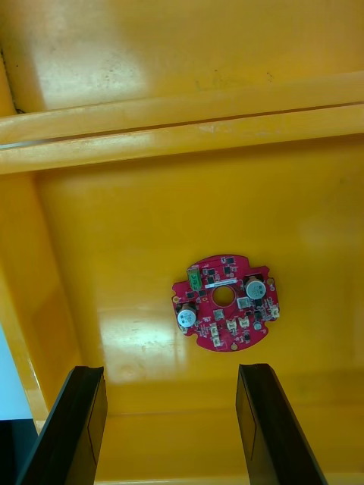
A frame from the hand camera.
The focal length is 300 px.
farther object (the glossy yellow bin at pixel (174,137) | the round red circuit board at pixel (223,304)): the round red circuit board
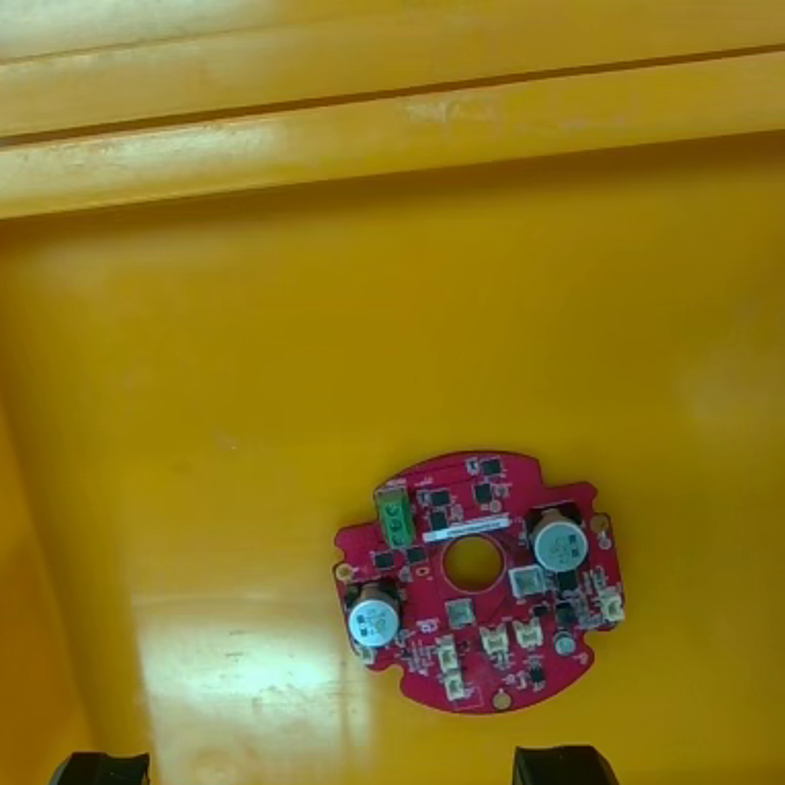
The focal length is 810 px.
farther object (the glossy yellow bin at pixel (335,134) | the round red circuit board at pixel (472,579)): the round red circuit board
